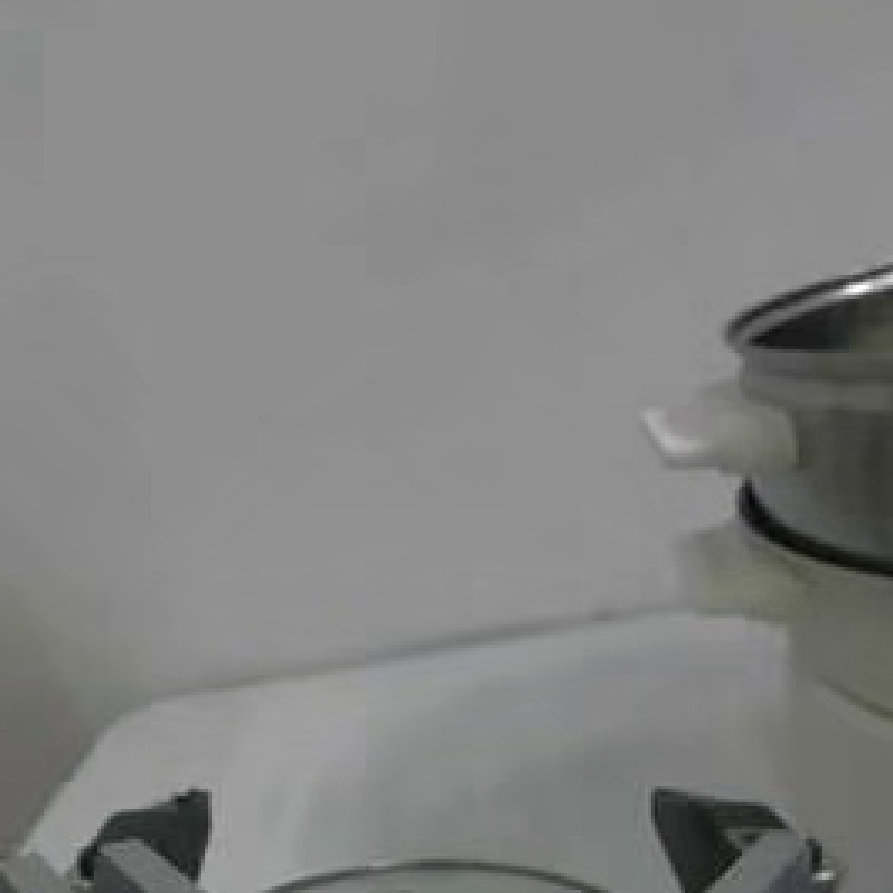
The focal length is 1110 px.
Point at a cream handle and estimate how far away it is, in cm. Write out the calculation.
Position in the image: (720, 431)
Edge pixels: (646, 429), (793, 429)
Apparent size = 793 - 646 = 147 px
True size ≈ 5.6 cm
Distance from the camera = focal length * true size / apparent size = 1110 * 5.6 / 147 = 42.3 cm
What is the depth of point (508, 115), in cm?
67.8
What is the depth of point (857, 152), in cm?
66.5
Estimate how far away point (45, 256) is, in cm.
72.8
